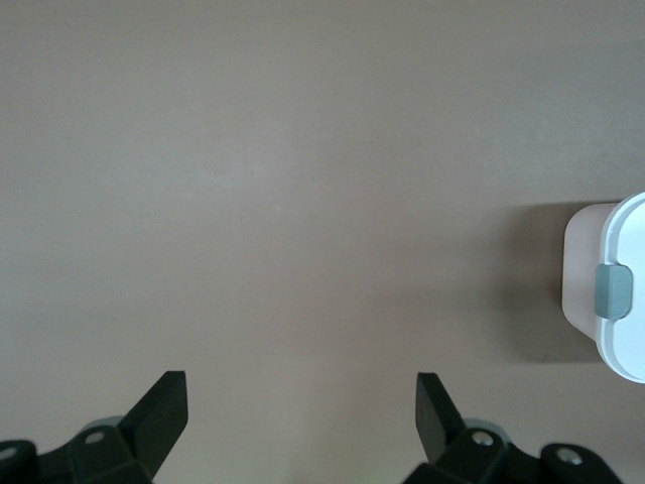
For this image, determine the depth of the surface at (564, 58).

around 22.6 inches

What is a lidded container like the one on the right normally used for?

It is normally used to store things and keep them covered.

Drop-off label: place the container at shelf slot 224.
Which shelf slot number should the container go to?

Slot 224

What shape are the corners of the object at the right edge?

Rounded

How far into the scene is the box at (616, 291), counting from the camera?

around 17.8 inches

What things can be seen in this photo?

A white container with a grey latch sits on a plain grey-beige surface, with two black gripper fingers at the bottom edge.

